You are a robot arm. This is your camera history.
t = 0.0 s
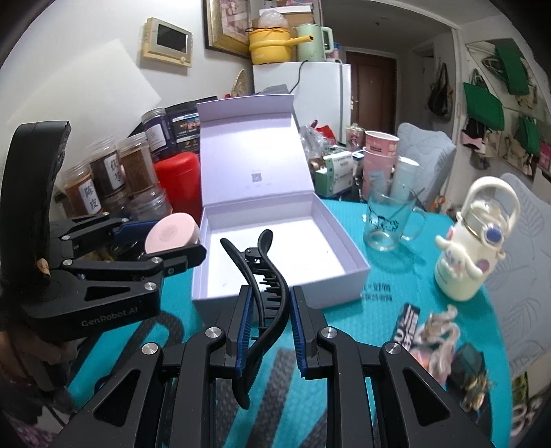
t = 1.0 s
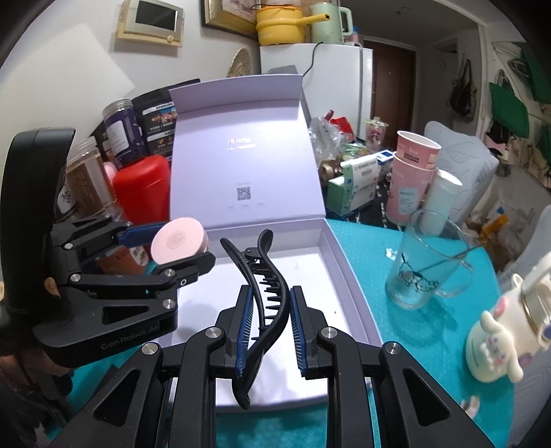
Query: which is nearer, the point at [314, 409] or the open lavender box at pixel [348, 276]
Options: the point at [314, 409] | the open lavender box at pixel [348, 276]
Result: the point at [314, 409]
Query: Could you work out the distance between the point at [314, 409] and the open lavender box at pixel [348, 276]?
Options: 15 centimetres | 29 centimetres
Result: 15 centimetres
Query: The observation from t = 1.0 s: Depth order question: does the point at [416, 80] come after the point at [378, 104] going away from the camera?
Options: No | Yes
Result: No
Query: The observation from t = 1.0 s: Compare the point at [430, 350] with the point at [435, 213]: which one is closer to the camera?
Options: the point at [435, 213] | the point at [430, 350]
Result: the point at [430, 350]
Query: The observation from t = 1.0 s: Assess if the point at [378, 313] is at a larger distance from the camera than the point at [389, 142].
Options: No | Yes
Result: No
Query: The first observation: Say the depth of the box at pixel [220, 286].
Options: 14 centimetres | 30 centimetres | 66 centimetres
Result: 30 centimetres
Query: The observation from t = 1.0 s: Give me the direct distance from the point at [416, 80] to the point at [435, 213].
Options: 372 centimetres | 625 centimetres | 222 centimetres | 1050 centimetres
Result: 372 centimetres
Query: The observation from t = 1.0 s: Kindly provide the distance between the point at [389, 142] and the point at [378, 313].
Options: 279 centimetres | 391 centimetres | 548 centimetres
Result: 391 centimetres
